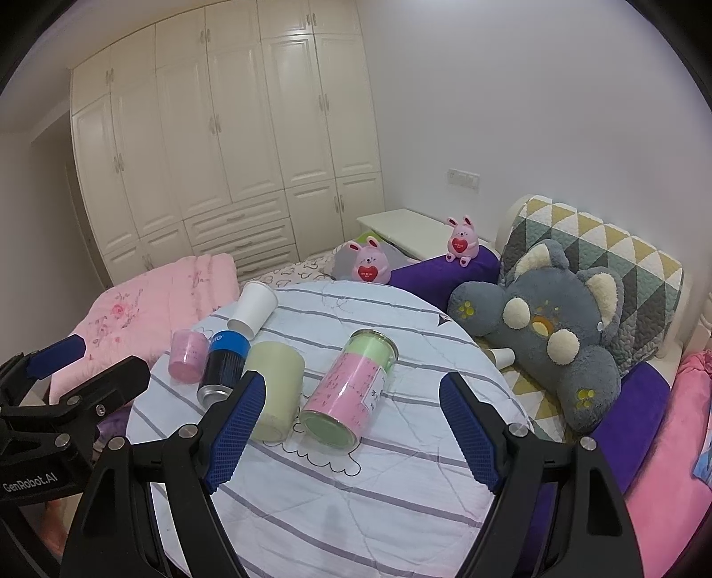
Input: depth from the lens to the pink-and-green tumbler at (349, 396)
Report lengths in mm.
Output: 260 mm
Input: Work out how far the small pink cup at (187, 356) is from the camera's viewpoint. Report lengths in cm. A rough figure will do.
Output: 36 cm
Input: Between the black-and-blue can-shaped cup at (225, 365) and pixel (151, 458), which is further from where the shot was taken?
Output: the black-and-blue can-shaped cup at (225, 365)
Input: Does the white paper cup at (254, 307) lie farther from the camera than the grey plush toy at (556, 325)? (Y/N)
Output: N
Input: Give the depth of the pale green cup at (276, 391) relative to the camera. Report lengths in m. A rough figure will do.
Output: 0.28 m
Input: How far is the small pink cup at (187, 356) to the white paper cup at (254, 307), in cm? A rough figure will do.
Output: 14 cm
